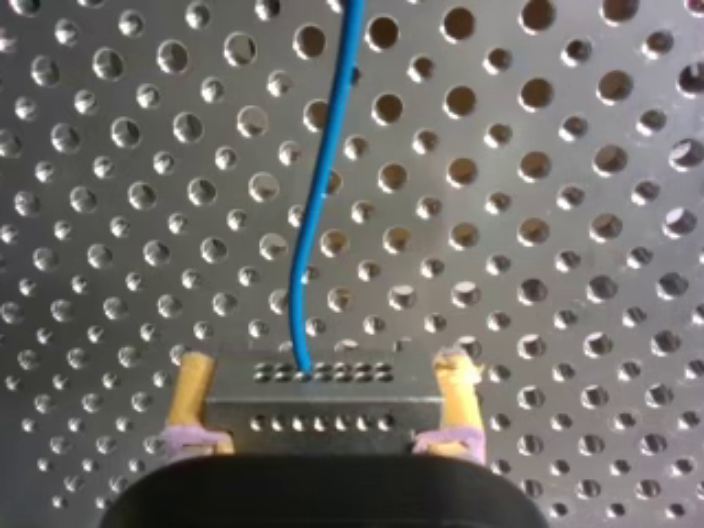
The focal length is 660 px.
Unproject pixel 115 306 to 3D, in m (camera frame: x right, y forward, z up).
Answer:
(-0.084, 0.231, -0.015)

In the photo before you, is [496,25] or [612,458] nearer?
[496,25]

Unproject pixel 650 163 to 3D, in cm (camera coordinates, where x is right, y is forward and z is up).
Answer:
(8.3, 19.1, 2.8)

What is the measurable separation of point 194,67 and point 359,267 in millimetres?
78

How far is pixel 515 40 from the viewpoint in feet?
0.59

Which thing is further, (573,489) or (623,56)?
(573,489)

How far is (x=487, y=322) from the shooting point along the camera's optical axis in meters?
0.22

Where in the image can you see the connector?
(311, 425)

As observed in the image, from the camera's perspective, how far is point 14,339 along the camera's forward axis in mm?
238

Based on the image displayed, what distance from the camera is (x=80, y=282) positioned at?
8.95 inches

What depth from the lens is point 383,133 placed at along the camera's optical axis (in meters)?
0.19

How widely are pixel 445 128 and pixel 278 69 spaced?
5.0 centimetres

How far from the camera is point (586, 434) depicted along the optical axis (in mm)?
232

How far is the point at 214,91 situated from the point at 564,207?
0.11 m

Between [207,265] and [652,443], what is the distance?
0.17m

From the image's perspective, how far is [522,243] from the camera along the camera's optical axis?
0.670 ft

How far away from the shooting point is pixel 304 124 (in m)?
0.20
